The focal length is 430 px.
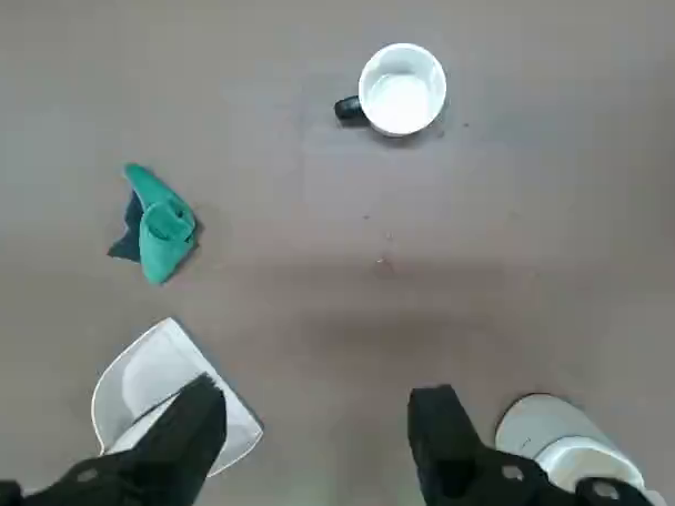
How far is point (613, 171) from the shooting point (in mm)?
550

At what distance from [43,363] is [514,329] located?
696 mm

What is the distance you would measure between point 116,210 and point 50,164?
106 mm

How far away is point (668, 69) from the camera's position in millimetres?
525

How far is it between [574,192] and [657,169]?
0.109m

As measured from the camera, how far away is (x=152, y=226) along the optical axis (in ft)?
1.855

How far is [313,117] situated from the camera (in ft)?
1.845

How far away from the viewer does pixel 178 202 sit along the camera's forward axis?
22.73 inches

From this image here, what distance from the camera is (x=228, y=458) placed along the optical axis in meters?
0.653

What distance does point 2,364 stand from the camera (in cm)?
65.3

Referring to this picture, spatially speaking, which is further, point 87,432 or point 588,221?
point 87,432

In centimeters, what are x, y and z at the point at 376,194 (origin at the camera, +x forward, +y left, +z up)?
(57.4, -5.3, 7.8)

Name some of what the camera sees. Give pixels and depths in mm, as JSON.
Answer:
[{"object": "dustpan", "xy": [157, 388], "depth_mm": 636}, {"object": "desk", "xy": [544, 232], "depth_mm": 569}, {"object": "green cloth", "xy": [157, 224], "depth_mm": 568}, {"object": "cup", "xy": [402, 89], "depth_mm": 535}]

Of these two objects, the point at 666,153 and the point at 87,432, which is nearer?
the point at 666,153

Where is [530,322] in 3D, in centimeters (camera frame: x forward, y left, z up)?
(59.1, -27.0, -9.7)

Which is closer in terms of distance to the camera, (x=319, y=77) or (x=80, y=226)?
(x=319, y=77)

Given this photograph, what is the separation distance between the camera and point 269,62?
0.554 m

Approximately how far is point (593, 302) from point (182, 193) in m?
0.584
